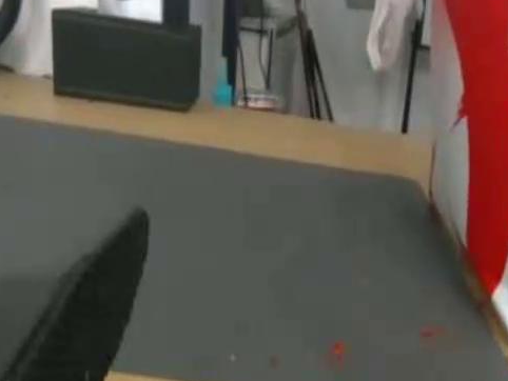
the black box depth (from camera) (metres)	0.772
the black box longest dimension (metres)	0.214
